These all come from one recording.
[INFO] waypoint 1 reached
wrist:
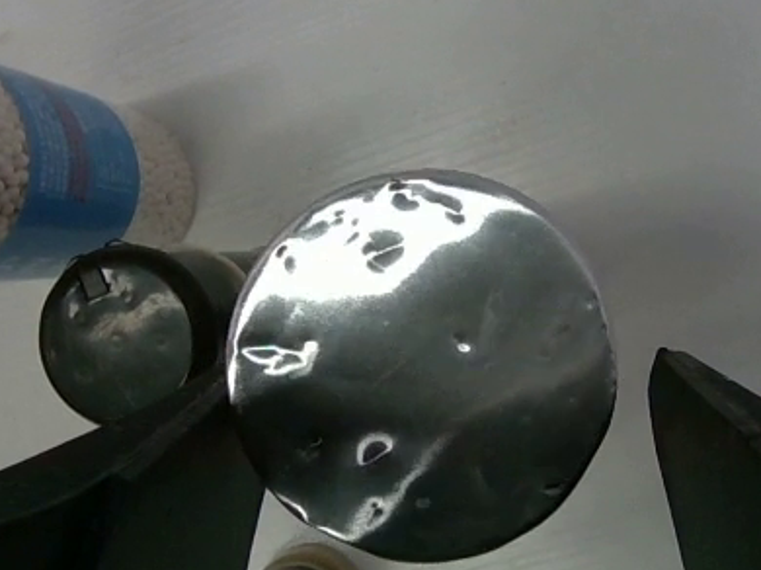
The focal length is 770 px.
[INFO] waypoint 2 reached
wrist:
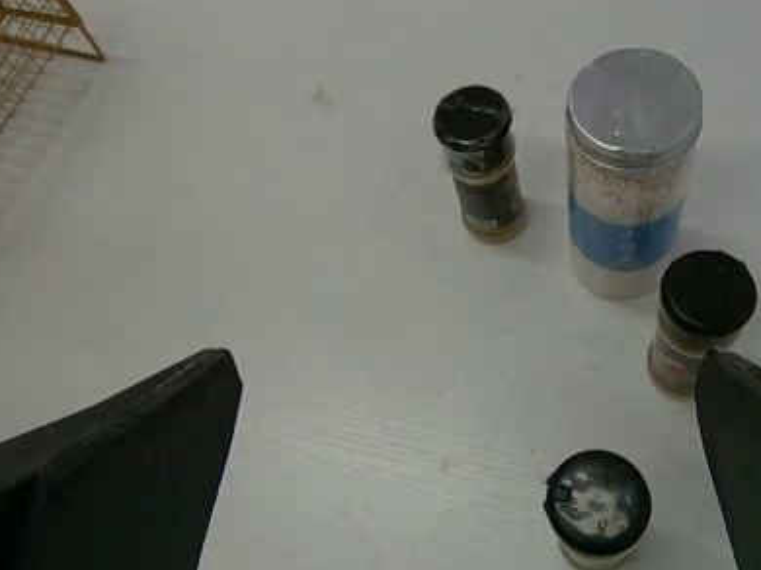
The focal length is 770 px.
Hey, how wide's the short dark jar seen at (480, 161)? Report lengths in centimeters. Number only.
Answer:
3.7
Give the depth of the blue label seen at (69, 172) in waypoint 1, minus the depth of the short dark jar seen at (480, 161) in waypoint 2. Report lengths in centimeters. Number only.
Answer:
-19.3
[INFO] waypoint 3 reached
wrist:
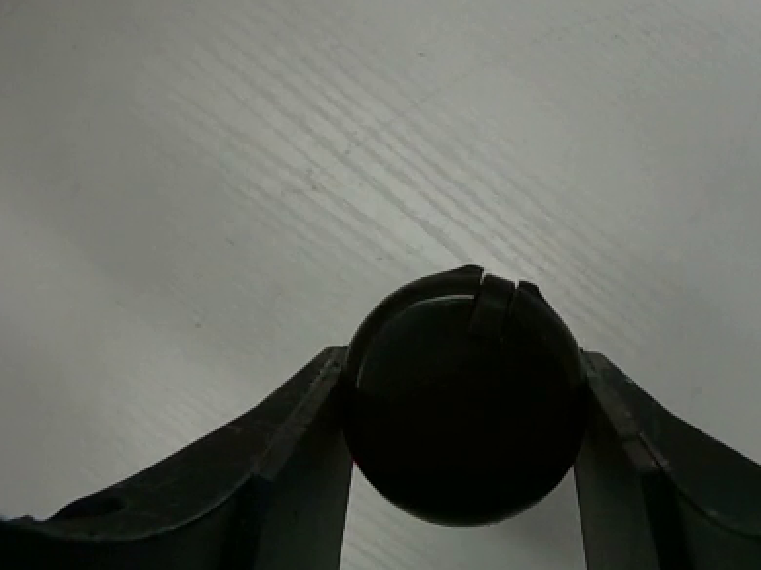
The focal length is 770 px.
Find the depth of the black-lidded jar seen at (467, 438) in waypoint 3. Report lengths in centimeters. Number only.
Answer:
12.3
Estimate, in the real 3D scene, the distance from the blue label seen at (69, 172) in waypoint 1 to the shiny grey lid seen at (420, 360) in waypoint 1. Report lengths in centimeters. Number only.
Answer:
13.8
